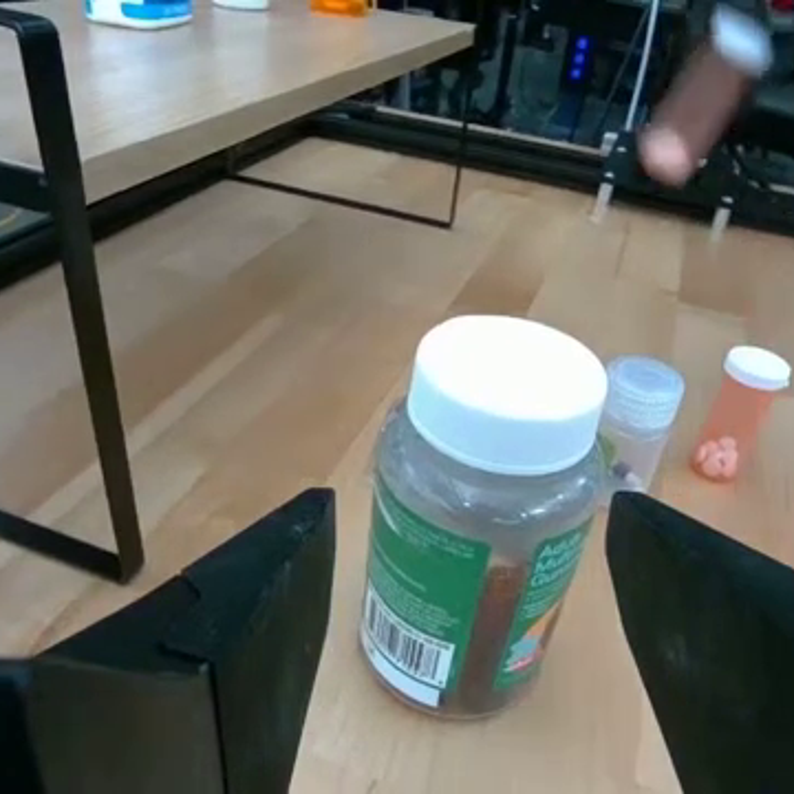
If someone meant to list the white cap at column 508, row 378 and the orange bottle at column 753, row 367 from right to left but mistakenly went left to right, which would they name first, the orange bottle at column 753, row 367 or the white cap at column 508, row 378?
a) the orange bottle
b) the white cap
b) the white cap

If someone said the white cap at column 508, row 378 is to the right of the orange bottle at column 753, row 367 in this photo, would they be right?
a) no
b) yes
a) no

